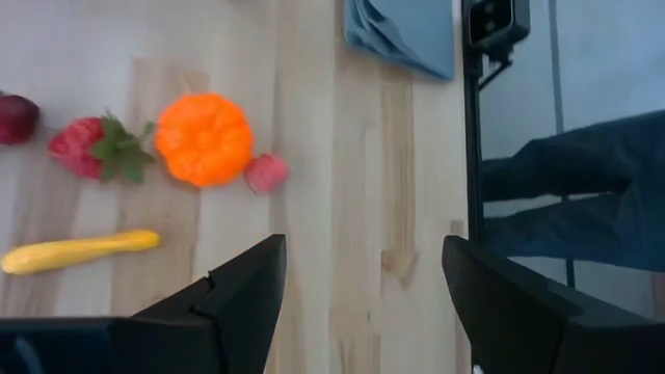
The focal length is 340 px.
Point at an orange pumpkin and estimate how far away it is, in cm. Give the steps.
Location: (204, 139)
Endpoints: (156, 147), (252, 131)
Apparent size = √((252 − 156)² + (147 − 131)²) = 97 px
True size ≈ 5.0 cm
Depth = focal length × true size ÷ apparent size = 340 × 5.0 ÷ 97 = 17.5 cm
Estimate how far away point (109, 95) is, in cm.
18.9
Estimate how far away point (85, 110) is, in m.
0.183
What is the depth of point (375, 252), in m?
0.264
